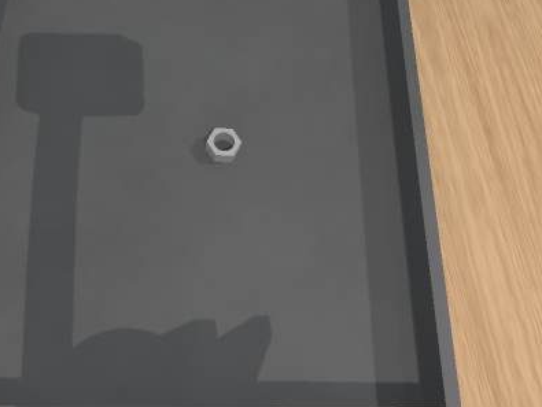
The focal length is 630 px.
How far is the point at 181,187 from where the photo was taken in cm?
26.4

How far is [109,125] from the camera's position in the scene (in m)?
0.269

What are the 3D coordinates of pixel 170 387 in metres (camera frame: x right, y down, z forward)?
(-0.036, 0.065, 0.234)

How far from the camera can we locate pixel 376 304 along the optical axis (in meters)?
0.258

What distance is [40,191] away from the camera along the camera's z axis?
25.3 centimetres

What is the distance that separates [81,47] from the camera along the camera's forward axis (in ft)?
0.923

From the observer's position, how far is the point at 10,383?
0.740 feet

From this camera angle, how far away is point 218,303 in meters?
0.248

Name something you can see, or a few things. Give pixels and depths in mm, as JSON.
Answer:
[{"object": "nut", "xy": [225, 136], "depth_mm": 272}, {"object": "tray", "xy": [132, 207], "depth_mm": 257}]

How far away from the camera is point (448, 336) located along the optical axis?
0.237 metres

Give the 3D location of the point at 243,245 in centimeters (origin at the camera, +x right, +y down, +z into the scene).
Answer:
(-1.1, 1.7, 25.8)
